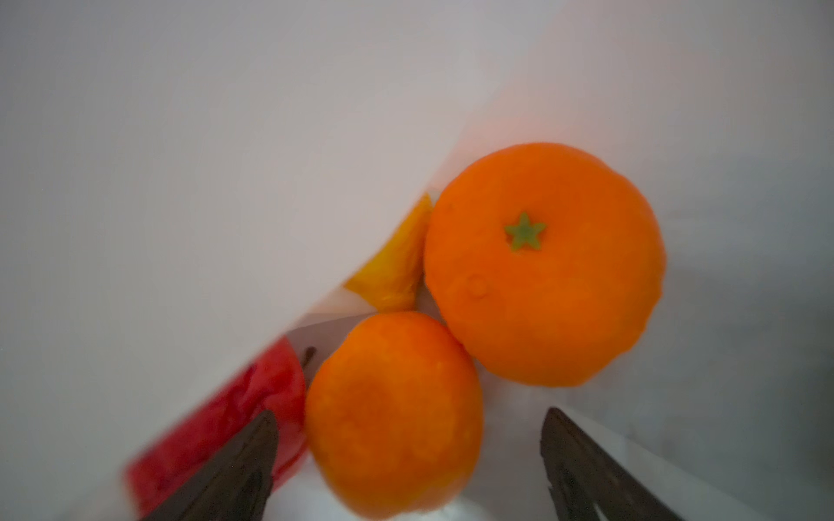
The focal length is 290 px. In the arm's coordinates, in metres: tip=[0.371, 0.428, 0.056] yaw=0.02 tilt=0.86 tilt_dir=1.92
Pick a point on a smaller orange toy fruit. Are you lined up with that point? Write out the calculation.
Smaller orange toy fruit: pixel (388, 374)
Going straight down, the gripper lands at: (407, 424)
Gap right in the image ≈ -0.004 m
Gap up in the image ≈ 0.014 m
Image right, in the arm's axes = (cos(yaw), sin(yaw)) = (cos(0.02), sin(0.02)) = (1.000, 0.020)
Image up, in the arm's axes = (-sin(yaw), cos(yaw)) = (-0.020, 1.000)
Move = gap right · image right + gap up · image up = -0.004 · (1.000, 0.020) + 0.014 · (-0.020, 1.000) = (-0.004, 0.014) m
Target = tip + move = (0.371, 0.428) + (-0.004, 0.014) = (0.367, 0.442) m
Distance to move = √((-0.004)² + 0.014²) = 0.015 m
Lined up (within 0.02 m)? 0.015 < 0.02, so yes
